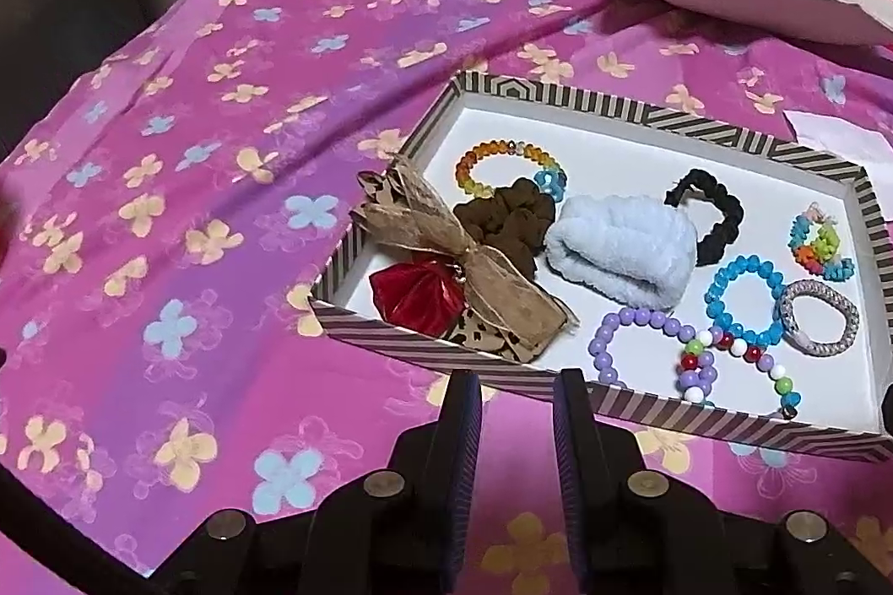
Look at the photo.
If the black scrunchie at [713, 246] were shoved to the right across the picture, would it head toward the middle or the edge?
the edge
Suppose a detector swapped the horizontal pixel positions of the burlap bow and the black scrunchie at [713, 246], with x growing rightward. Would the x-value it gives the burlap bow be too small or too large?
too large
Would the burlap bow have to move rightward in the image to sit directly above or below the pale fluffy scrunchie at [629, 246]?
yes
